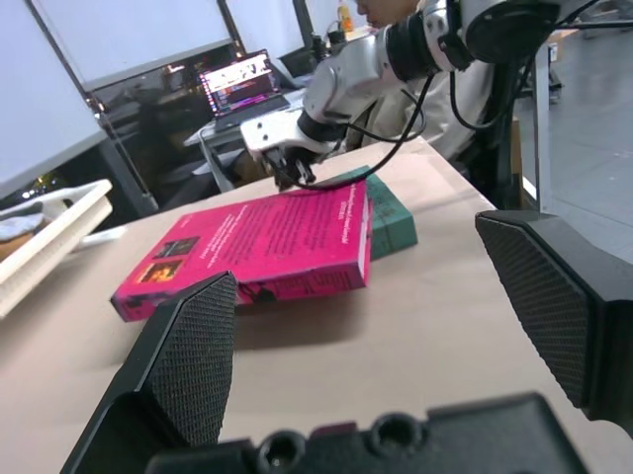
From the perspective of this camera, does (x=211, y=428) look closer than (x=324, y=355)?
Yes

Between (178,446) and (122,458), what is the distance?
0.038 feet

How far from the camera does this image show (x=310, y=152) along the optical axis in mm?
457

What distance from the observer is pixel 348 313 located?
1.101ft

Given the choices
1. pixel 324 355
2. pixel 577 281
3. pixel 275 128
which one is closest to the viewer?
pixel 577 281

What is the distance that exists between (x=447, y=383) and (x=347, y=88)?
0.922 feet

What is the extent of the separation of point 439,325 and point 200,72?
4.554ft

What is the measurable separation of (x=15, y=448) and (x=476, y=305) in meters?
0.394

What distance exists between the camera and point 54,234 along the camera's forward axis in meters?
0.518

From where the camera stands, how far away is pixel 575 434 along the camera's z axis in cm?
22.1

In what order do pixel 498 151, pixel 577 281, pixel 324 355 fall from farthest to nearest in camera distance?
pixel 498 151 → pixel 324 355 → pixel 577 281

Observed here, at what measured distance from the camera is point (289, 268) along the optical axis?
310 mm

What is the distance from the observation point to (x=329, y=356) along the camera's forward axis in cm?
29.3

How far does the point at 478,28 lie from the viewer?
29.3cm

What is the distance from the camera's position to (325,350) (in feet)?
0.986

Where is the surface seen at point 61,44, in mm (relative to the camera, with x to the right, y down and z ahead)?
(-958, -735, 1445)

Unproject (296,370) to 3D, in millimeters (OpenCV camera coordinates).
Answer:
(-15, 96, 285)

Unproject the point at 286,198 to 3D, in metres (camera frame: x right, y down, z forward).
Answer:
(-0.034, -0.045, 0.439)

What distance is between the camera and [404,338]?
0.987 ft

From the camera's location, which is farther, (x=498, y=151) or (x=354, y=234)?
(x=498, y=151)

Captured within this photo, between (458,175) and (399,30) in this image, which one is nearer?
(399,30)

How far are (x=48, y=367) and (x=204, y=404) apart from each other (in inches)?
16.55

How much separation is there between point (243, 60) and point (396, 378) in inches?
55.60
